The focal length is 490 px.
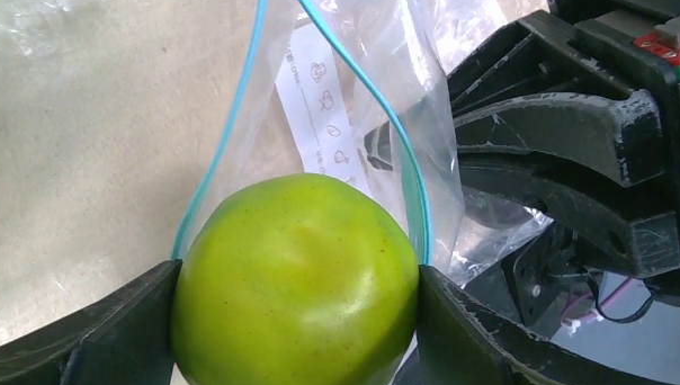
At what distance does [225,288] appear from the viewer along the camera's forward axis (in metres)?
0.12

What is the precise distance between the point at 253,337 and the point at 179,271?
0.03 metres

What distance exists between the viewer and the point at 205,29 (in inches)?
8.09

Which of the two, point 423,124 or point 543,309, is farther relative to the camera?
point 543,309

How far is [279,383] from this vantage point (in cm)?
11.3

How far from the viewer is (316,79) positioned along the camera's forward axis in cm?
24.5

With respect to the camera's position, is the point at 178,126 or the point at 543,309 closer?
the point at 178,126

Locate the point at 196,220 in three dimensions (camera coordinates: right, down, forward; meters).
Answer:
(-0.065, 0.012, 0.216)

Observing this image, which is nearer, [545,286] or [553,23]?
[553,23]

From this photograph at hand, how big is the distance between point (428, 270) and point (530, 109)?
0.06m

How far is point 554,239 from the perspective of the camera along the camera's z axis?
15.78 inches

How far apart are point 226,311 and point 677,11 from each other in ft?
0.43

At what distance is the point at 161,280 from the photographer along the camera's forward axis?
0.12 metres

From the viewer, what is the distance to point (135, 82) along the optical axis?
0.628 feet

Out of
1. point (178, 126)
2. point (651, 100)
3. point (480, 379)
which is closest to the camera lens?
point (480, 379)

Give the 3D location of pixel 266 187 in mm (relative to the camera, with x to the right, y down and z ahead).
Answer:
(-20, -1, 133)

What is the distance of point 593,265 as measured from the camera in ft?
1.35

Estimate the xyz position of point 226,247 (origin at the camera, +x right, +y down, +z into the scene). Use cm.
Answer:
(-2.9, 1.4, 12.1)

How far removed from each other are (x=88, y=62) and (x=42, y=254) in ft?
0.25

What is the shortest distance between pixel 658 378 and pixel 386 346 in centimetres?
69.6

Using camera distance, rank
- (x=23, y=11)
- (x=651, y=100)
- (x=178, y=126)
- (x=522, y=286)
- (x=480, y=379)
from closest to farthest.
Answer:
(x=480, y=379) → (x=651, y=100) → (x=23, y=11) → (x=178, y=126) → (x=522, y=286)

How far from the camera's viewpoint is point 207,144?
21.5cm

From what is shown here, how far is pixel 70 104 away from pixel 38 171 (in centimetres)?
2.8
